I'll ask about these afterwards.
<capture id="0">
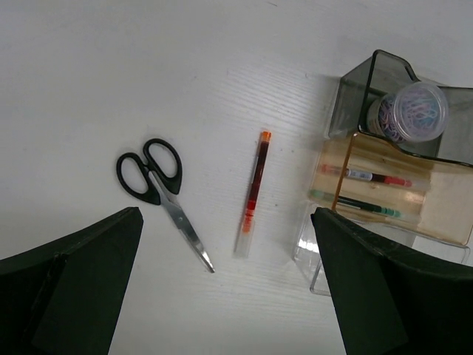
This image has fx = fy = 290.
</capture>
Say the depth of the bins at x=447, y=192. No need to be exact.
Its depth is about 0.33 m.

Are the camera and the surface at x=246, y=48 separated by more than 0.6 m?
No.

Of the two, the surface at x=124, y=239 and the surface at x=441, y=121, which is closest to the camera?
The nearer one is the surface at x=124, y=239.

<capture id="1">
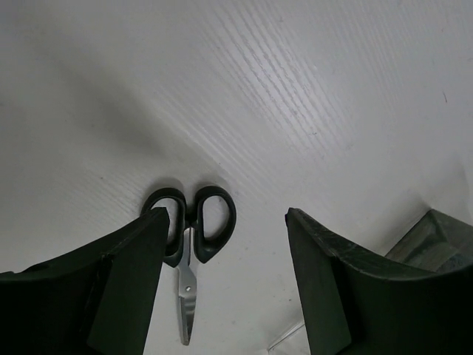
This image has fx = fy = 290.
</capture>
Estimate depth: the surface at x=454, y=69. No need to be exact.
It's 0.21 m away.

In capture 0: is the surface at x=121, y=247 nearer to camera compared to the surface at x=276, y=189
Yes.

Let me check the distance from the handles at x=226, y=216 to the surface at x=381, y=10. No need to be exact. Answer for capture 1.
It comes to 0.16 m.

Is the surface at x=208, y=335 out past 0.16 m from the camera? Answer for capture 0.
Yes.

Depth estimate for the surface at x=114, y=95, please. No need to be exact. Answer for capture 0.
Around 0.29 m.

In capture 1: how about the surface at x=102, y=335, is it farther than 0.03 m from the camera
Yes.

